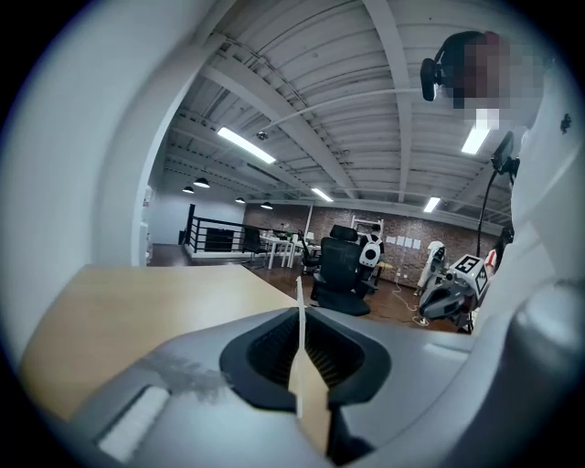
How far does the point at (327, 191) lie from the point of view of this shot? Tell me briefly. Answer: Depth: 192.1 inches.
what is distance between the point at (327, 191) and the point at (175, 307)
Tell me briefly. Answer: Roughly 202.8 inches in a straight line.
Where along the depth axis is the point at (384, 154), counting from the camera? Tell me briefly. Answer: Close to 87.0 inches.
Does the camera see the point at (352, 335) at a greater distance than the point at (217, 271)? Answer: nope
